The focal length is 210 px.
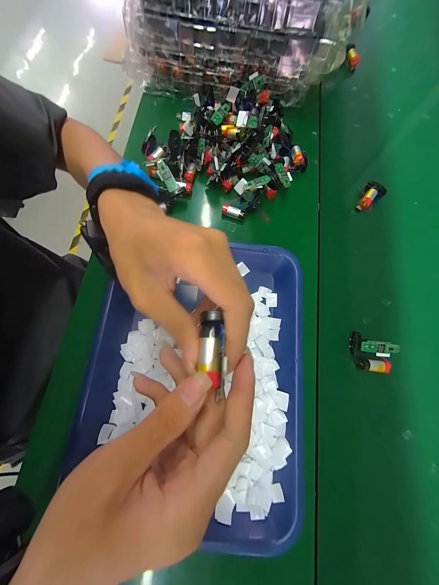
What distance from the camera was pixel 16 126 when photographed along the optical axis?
20.6 cm

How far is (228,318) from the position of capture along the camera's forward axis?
0.124m

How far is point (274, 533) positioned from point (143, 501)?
21.2 cm

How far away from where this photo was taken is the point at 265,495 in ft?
0.793

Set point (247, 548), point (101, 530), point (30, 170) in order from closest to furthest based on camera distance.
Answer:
point (101, 530) → point (247, 548) → point (30, 170)

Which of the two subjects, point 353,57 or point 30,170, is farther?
point 353,57

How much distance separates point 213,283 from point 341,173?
0.842m

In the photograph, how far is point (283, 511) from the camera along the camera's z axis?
0.231 metres

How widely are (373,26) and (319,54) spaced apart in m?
0.435

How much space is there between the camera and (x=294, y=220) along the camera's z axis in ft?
1.615

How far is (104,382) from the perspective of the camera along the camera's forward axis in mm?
254

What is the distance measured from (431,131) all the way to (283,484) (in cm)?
96.3

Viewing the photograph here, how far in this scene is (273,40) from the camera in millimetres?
315

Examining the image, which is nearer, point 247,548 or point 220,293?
point 220,293

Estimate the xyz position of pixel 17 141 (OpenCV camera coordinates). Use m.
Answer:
(-0.196, -0.147, 0.209)

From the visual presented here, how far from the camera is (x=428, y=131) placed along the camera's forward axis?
25.06 inches

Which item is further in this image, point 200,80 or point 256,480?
point 200,80

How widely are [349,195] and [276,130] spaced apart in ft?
1.770

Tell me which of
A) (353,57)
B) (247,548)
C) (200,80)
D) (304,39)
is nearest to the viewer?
(247,548)

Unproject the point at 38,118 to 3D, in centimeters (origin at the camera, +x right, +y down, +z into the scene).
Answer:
(-18.8, -18.1, 22.3)

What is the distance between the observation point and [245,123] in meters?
0.325

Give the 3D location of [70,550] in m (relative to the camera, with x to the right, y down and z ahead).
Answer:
(-0.064, 0.110, 0.091)
